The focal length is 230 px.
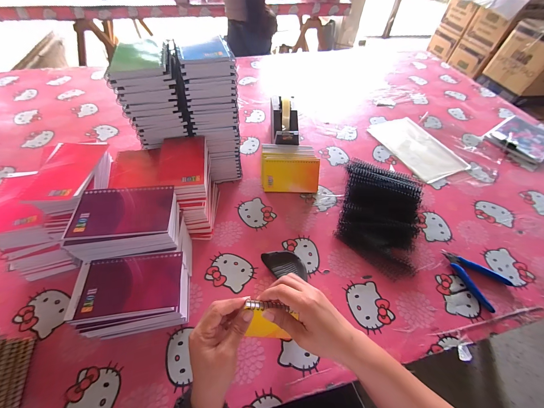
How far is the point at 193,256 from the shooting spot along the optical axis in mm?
466

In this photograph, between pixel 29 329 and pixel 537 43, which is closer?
pixel 29 329

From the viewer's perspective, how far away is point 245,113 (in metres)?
0.777

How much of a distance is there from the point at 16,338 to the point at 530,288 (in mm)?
898

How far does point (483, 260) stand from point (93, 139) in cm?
104.1

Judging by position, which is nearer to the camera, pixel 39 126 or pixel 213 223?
pixel 213 223

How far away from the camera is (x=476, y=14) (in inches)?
64.41

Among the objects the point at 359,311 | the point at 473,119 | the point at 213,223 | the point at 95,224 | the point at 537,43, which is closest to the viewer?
the point at 95,224

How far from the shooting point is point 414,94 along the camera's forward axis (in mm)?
894

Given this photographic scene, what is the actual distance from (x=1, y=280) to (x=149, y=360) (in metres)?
0.340

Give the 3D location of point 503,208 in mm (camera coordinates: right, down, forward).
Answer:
(572, 10, 564)

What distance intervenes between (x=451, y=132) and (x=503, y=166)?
184 mm

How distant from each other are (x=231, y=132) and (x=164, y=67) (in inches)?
6.37

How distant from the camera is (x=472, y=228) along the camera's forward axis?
0.533 metres

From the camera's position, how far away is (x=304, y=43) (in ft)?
6.463

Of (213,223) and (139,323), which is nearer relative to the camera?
(139,323)

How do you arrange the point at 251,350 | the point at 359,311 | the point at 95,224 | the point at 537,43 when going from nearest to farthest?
the point at 95,224, the point at 251,350, the point at 359,311, the point at 537,43

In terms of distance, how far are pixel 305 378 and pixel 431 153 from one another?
26.64 inches

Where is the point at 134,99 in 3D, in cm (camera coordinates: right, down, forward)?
(-23.4, -17.8, 39.0)

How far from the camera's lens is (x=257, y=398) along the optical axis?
340mm

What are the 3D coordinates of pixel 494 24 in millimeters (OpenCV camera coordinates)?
(1492, -1205, 1534)

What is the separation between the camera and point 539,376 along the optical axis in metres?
1.065

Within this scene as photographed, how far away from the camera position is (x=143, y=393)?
1.112ft
